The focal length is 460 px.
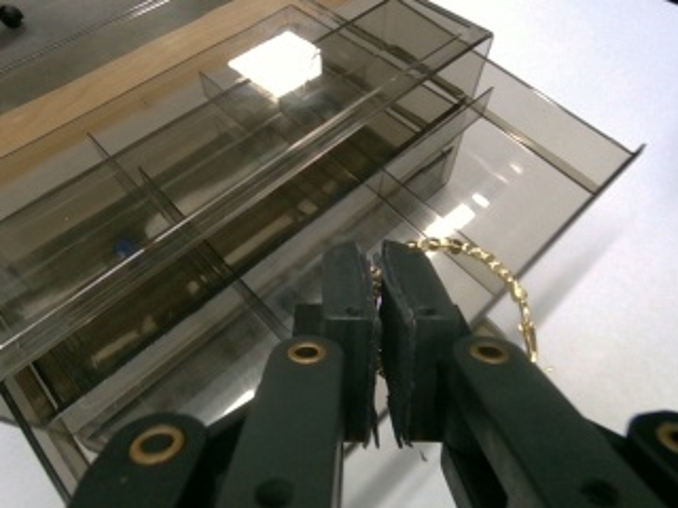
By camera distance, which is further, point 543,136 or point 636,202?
point 636,202

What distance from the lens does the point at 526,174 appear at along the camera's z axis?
29.8cm

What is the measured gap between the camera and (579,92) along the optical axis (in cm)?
34.0

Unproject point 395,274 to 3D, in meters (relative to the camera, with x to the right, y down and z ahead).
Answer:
(0.011, 0.004, 0.095)

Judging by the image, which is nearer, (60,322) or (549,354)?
(60,322)

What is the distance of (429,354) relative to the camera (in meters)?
0.08

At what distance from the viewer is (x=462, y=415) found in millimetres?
69

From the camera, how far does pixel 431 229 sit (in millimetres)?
274

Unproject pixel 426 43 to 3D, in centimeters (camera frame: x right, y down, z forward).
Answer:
(3.8, -9.2, 20.2)

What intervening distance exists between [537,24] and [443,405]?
15.72 inches

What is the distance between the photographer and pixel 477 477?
0.07 meters

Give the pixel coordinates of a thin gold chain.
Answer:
(518, 293)

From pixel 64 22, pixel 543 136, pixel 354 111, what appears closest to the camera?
pixel 354 111

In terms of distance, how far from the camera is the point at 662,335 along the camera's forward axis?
0.799 ft

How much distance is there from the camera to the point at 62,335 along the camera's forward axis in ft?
0.42

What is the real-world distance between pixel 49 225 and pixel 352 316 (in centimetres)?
12.5

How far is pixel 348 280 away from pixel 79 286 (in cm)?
9.4

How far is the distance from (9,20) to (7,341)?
1.76 meters
